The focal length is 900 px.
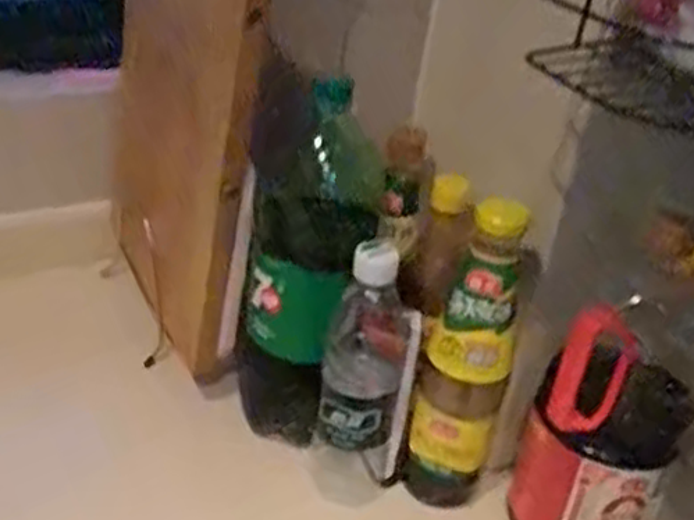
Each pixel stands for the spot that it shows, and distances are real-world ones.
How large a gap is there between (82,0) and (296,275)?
1.536ft

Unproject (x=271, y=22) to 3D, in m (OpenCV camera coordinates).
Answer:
(-0.052, -0.165, 0.625)

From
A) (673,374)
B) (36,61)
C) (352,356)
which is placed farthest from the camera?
(36,61)

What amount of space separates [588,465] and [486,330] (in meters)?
0.119

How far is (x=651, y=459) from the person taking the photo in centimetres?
63.7

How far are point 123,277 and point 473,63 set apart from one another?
440mm

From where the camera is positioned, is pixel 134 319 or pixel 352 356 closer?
pixel 352 356

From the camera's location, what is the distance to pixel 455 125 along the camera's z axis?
0.811 m

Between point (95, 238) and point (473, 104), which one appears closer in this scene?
point (473, 104)

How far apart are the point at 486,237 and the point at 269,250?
0.598 ft

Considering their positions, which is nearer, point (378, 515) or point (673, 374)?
point (673, 374)

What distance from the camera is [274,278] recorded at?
2.274 feet

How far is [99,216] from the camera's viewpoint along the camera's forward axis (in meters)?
0.939

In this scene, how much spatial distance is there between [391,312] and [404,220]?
85 millimetres

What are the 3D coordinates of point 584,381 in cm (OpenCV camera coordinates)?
(16.9, 8.7, 64.7)

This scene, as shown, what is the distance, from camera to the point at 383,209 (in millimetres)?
754

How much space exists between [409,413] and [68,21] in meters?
0.584

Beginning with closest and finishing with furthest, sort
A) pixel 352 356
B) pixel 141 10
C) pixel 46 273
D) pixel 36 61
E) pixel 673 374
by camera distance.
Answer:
pixel 673 374 < pixel 352 356 < pixel 141 10 < pixel 46 273 < pixel 36 61

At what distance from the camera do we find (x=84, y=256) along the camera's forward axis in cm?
95.3

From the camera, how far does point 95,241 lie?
0.945 meters

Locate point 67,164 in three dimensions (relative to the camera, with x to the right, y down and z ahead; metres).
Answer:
(-0.313, -0.107, 0.994)

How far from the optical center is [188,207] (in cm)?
90.2

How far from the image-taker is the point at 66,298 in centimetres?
96.6
